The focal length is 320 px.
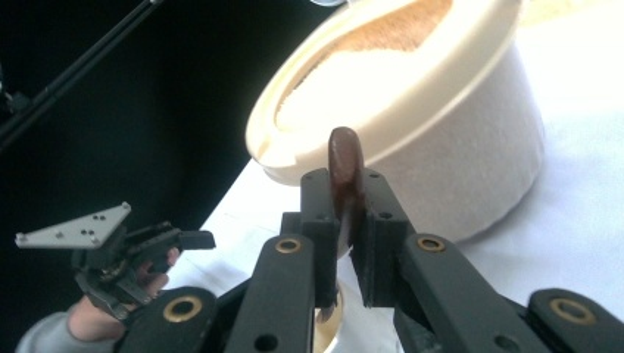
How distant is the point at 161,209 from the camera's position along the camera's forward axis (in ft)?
3.583

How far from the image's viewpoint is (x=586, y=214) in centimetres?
19.9

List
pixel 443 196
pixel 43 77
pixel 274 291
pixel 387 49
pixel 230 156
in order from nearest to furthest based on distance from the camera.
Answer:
pixel 274 291 → pixel 443 196 → pixel 387 49 → pixel 43 77 → pixel 230 156

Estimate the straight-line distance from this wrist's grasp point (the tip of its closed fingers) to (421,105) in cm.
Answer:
6.3

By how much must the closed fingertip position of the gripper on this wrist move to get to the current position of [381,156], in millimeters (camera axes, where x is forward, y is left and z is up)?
(42, -25, 16)

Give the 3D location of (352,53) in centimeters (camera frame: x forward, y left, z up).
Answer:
(26.4, -3.4, 10.1)

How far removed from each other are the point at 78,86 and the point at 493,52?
1.131 metres

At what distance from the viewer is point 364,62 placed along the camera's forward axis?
0.248 m

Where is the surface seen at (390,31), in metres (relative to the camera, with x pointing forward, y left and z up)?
(0.250, -0.062, 0.113)

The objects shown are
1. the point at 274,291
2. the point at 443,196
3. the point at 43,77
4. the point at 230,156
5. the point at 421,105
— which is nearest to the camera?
the point at 274,291

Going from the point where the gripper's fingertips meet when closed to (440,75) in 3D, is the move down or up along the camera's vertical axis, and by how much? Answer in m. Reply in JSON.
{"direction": "up", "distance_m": 0.051}

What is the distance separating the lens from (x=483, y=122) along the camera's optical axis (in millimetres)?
168

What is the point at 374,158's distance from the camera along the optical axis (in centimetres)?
15.5

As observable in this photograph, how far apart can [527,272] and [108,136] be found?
44.18 inches

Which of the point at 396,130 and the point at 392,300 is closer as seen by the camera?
the point at 392,300

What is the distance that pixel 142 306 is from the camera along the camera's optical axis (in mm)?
306

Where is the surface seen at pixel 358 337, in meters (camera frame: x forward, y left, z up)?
(0.192, -0.028, -0.097)

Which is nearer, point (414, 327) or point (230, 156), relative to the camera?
point (414, 327)

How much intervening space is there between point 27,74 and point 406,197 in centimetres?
113.0

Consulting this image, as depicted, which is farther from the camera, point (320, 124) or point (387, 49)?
point (387, 49)

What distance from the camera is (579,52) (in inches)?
10.98

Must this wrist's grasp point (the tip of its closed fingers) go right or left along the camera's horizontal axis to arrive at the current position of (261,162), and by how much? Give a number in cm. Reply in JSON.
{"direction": "left", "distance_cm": 4.1}

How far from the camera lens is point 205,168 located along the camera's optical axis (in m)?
1.180

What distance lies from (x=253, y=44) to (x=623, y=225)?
4.246ft

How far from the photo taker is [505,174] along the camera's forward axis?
0.631ft

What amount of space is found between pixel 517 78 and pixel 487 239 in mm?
113

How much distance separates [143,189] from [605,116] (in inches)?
44.75
